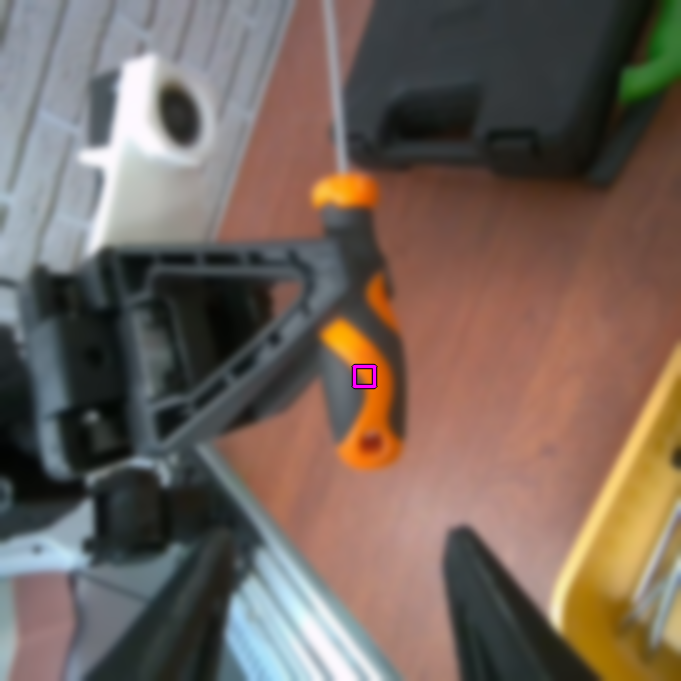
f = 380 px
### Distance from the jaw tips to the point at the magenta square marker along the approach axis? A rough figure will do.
I'd say 0.03 metres.

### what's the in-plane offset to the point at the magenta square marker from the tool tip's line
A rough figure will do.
About 0.01 metres right and 0.03 metres up.

